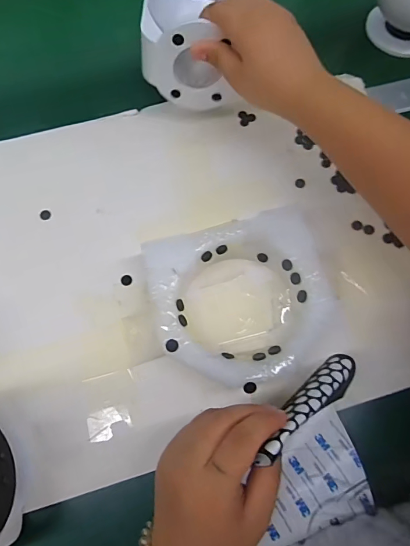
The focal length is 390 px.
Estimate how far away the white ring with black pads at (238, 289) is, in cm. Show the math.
Edge pixels: (156, 330), (330, 285)
Real span ≈ 15.4 cm
Span in the image = √((330 - 156)² + (330 - 285)²) = 180 px
Distance = focal length · real span / span in the image = 390 · 15.4 / 180 = 33.4 cm
